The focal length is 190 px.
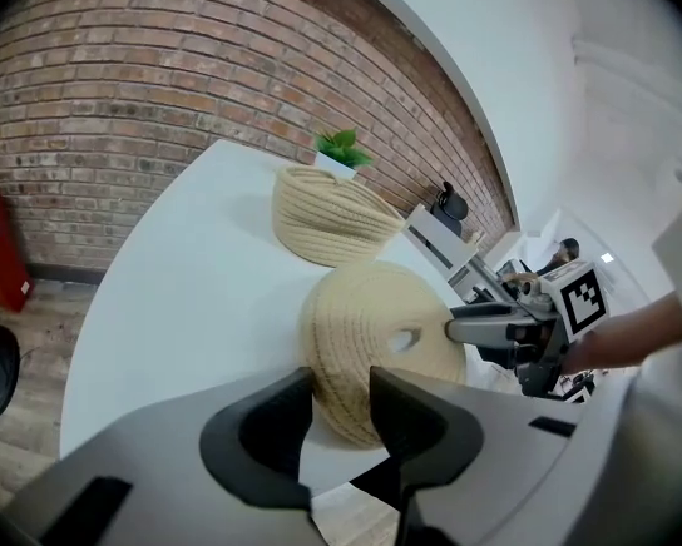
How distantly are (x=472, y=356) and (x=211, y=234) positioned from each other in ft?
1.425

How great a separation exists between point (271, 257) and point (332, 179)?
178 millimetres

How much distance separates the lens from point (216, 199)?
23.9 cm

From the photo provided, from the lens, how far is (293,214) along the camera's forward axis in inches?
7.79

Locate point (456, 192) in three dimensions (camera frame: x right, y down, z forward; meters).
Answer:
(0.824, -0.576, 1.168)

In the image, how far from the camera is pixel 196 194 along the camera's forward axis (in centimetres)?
22.3

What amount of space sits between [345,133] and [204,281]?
0.409m

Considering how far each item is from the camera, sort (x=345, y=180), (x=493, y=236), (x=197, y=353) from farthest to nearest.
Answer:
(x=493, y=236) → (x=345, y=180) → (x=197, y=353)

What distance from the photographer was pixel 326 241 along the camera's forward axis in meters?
0.220

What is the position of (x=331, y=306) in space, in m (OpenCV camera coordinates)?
(-0.007, 0.024, 0.135)

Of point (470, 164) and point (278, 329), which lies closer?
point (278, 329)

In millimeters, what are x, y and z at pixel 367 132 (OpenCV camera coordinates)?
(114, -593, 684)

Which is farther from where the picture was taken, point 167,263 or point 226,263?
point 226,263

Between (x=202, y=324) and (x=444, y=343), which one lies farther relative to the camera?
(x=444, y=343)

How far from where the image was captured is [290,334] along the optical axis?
153 millimetres

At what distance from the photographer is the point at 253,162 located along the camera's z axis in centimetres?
44.8

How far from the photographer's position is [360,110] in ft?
1.995

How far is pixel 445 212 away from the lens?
0.991 m

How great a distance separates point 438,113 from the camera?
70.3 centimetres

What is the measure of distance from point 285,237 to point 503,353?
0.300 metres

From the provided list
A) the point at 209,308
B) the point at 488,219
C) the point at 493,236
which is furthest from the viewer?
the point at 493,236

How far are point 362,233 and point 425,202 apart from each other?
110.0cm

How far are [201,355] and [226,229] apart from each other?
0.509 ft
